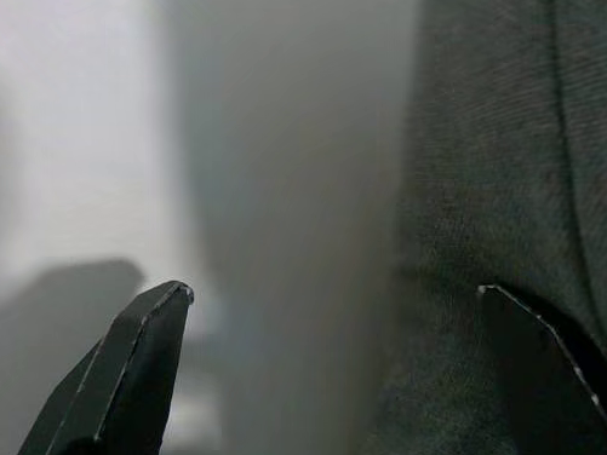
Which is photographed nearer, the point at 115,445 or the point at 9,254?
the point at 115,445

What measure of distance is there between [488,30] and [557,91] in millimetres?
22

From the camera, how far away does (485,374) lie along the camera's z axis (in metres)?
0.11

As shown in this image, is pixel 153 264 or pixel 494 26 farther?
pixel 153 264

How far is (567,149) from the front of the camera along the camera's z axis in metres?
0.08

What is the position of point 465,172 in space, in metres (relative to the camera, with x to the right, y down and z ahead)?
(0.035, -0.012, 0.106)

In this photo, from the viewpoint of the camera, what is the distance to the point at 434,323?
12.4 centimetres

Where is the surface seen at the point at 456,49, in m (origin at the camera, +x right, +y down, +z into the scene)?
(0.033, -0.039, 0.107)

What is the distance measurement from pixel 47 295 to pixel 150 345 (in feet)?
0.16

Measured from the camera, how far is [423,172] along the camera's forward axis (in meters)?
0.12

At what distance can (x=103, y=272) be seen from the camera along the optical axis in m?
0.13

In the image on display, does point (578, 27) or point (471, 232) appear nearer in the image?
point (578, 27)

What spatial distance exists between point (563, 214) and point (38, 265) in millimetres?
113

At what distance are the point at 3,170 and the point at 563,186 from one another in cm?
11.8

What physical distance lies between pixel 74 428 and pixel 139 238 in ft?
0.25

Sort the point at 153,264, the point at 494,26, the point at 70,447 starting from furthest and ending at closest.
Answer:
the point at 153,264 > the point at 494,26 > the point at 70,447

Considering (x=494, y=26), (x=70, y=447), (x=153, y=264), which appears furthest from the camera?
(x=153, y=264)

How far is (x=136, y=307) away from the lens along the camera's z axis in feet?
0.29

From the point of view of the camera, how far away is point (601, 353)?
3.02 inches

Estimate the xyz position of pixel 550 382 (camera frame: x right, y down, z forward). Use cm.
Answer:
(4.1, 2.6, 8.1)

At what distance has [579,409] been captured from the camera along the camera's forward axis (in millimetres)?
73

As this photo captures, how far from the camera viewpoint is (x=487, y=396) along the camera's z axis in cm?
10.4

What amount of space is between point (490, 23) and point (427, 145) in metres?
0.03
